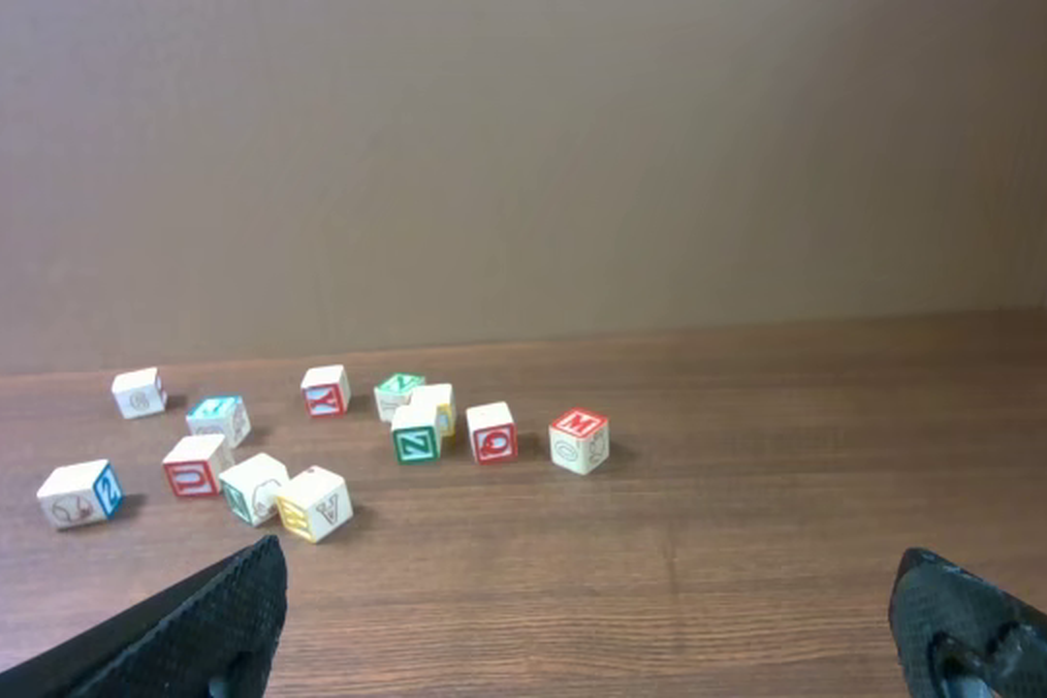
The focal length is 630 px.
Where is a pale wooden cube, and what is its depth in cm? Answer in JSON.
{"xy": [80, 493], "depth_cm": 39.1}
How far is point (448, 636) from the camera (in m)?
0.31
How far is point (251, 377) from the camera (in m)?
0.58
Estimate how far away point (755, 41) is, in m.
0.53
